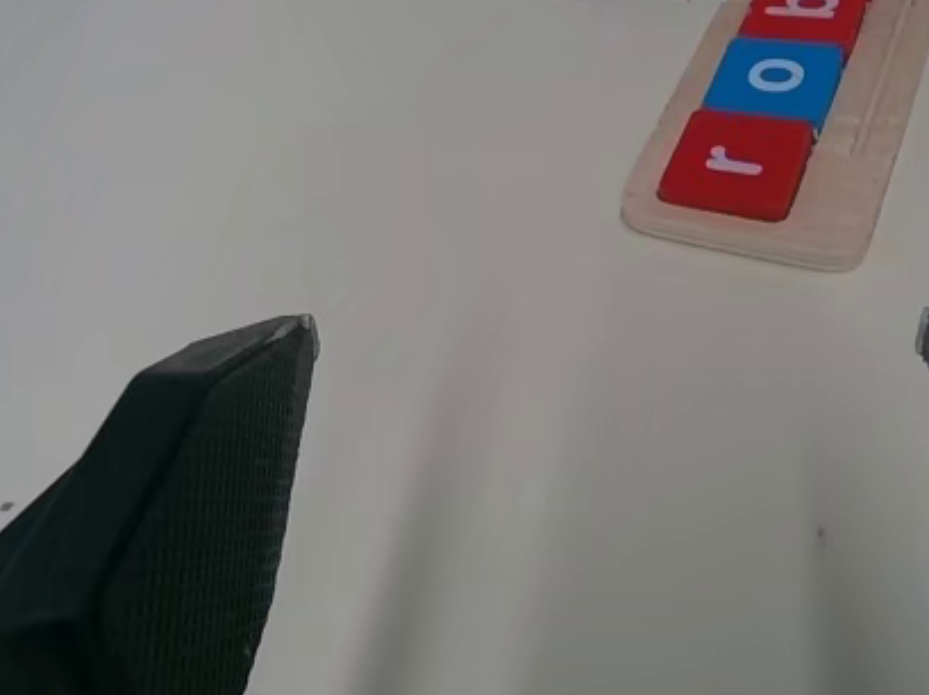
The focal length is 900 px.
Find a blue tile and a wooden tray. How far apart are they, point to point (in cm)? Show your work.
Blue tile: at (784, 80), depth ≈ 22.1 cm
Wooden tray: at (825, 235), depth ≈ 19.4 cm
Offset across the image ≈ 3.9 cm
Depth offset = 22.1 - 19.4 = 2.7 cm
Straight-line distance = sqrt(offset across the image^2 + depth offset^2) = sqrt(3.9^2 + 2.7^2) = 4.7 cm
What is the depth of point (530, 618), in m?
0.155
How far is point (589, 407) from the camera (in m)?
0.180
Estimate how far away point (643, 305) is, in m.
0.194
